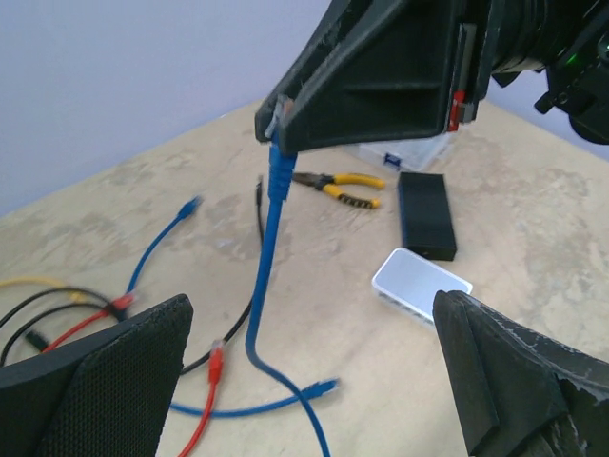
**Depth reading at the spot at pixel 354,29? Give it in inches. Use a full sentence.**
From the lens, the spot at pixel 354,29 is about 6.6 inches away.

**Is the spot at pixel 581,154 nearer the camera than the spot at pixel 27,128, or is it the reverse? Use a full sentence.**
In this photo, of the spot at pixel 581,154 and the spot at pixel 27,128, the one closer to the camera is the spot at pixel 27,128.

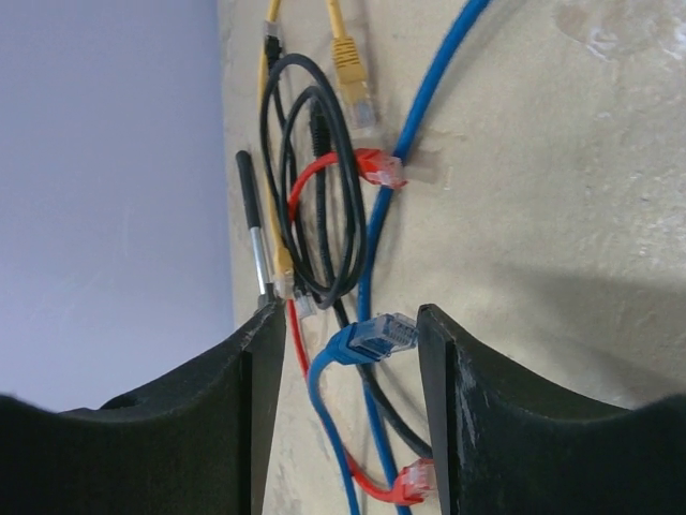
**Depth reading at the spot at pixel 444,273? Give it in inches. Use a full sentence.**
From the lens, the spot at pixel 444,273 is about 7.4 inches away.

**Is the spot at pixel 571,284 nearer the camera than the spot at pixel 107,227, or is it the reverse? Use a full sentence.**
In this photo, of the spot at pixel 571,284 and the spot at pixel 107,227, the one closer to the camera is the spot at pixel 571,284.

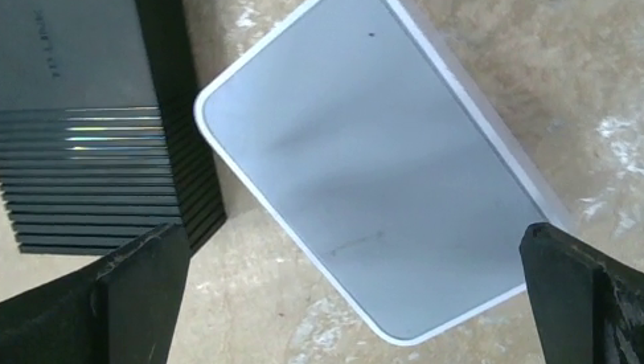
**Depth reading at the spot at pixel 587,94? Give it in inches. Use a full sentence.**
From the lens, the spot at pixel 587,94 is about 6.3 inches away.

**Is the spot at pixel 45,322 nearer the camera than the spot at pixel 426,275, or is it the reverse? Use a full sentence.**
In this photo, of the spot at pixel 45,322 and the spot at pixel 426,275, the one closer to the camera is the spot at pixel 45,322.

